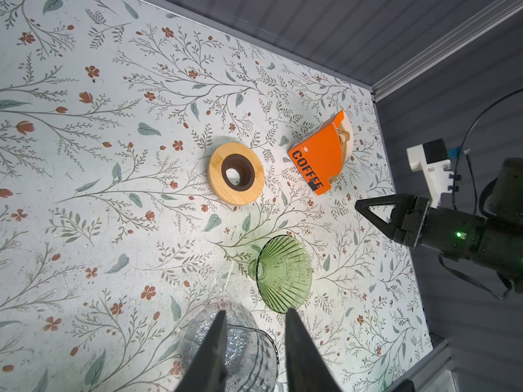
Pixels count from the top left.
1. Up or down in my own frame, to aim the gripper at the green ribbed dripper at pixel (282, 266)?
down
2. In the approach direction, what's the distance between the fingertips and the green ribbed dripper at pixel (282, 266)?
20 cm
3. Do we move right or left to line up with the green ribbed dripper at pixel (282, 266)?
right
